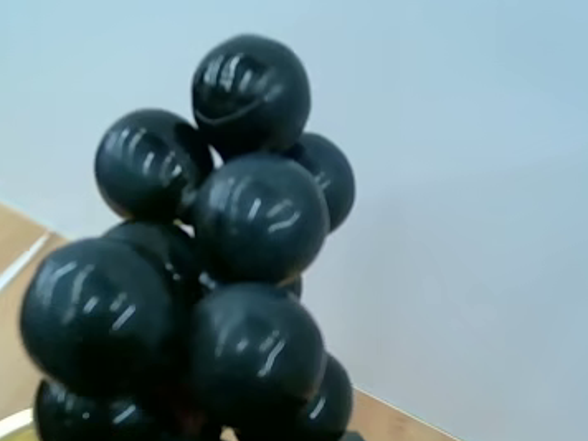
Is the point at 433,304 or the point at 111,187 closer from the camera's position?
the point at 111,187

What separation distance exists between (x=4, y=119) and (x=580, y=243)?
0.416 metres

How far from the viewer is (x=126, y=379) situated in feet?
0.285

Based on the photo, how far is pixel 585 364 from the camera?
33.5 cm

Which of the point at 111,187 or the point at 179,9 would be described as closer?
the point at 111,187

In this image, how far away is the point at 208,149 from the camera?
115mm

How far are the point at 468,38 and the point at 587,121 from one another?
0.056m

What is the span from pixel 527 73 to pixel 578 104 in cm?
2.3

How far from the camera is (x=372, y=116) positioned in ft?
1.000

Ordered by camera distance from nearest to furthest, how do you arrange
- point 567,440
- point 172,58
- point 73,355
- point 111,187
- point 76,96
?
point 73,355 < point 111,187 < point 172,58 < point 567,440 < point 76,96

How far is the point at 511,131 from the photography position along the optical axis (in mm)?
271

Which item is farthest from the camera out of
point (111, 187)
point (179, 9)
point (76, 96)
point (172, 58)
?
point (76, 96)

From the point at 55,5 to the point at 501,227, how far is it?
27.4 centimetres

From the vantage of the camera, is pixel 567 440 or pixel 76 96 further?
pixel 76 96

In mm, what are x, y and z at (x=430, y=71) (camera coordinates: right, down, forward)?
(57, -61, 273)

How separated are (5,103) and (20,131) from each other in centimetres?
2.4

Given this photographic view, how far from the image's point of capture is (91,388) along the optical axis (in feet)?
0.284

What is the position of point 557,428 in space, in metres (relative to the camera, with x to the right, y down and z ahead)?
(0.163, 0.129, 0.383)

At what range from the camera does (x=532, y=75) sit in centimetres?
25.1

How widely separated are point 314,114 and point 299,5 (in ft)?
0.179

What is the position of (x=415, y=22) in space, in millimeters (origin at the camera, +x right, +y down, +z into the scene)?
(48, -78, 262)

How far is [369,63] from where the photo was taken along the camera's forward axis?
0.286 meters

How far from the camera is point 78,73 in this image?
1.330ft
